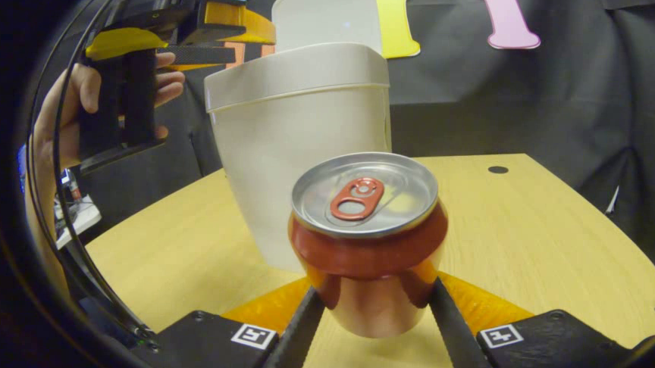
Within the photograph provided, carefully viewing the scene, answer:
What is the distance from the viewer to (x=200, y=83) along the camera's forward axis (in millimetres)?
926

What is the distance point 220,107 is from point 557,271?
0.458m

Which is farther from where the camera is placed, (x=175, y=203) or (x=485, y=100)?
(x=175, y=203)

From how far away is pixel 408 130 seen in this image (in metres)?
0.673

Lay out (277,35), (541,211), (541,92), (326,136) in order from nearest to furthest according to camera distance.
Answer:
(326,136) → (541,211) → (277,35) → (541,92)

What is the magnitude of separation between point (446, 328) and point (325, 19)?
0.461 metres

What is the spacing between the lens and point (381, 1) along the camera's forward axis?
537 millimetres

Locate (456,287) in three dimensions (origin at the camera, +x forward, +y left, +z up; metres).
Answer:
(0.106, -0.066, -0.067)

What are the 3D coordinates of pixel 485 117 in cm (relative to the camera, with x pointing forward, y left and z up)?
(54.9, -44.3, 21.5)

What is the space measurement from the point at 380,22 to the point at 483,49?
1.084ft

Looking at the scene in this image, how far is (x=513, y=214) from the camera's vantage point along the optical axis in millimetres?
310

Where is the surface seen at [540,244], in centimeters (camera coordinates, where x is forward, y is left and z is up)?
(22.4, -28.6, -10.6)

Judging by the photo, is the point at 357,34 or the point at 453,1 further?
the point at 453,1

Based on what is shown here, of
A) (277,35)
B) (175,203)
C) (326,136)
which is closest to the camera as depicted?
(326,136)

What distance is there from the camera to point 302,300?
0.113 metres

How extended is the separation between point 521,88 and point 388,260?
0.717m

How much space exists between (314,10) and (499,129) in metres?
0.601

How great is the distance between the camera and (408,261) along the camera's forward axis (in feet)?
0.249

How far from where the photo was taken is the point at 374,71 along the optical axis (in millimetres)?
213

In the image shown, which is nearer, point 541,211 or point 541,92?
point 541,211

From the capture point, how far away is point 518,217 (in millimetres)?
297

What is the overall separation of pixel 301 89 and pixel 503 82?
0.617 metres

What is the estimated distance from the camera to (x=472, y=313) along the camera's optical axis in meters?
0.080
